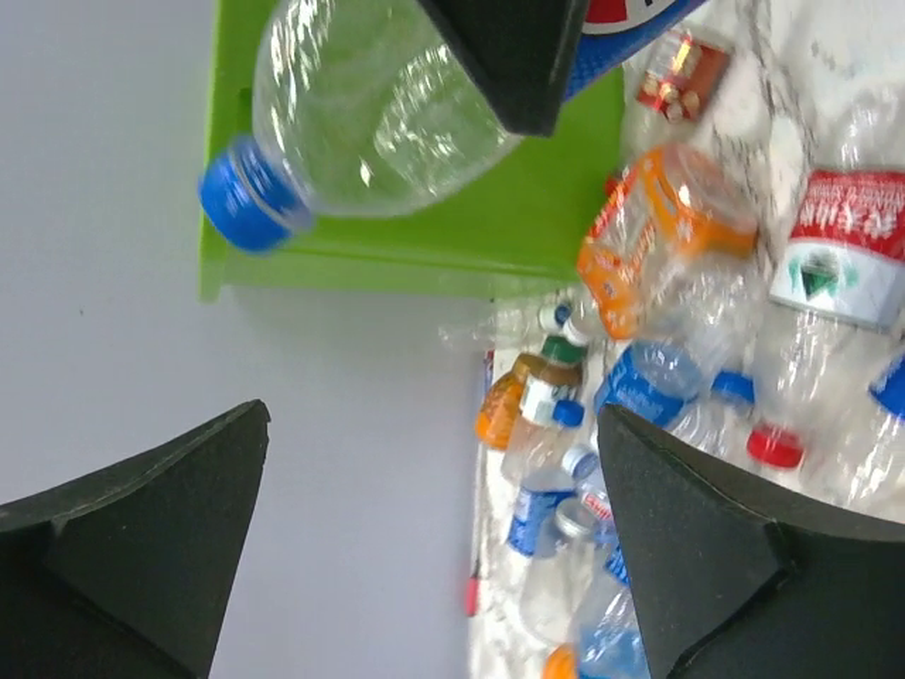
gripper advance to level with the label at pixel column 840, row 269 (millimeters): 148
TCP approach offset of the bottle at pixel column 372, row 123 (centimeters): 5.3
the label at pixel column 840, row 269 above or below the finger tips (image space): above
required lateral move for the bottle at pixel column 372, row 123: left
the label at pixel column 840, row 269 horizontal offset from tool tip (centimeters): right 22.1
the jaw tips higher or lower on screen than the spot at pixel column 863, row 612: higher
